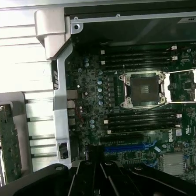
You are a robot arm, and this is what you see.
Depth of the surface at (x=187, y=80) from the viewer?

about 14.7 inches

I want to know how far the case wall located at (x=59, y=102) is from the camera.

about 8.2 inches

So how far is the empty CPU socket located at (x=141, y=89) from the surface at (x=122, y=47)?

about 3.8 inches

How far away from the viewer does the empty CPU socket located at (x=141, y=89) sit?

about 14.2 inches

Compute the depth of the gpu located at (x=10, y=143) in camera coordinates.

about 11.9 inches

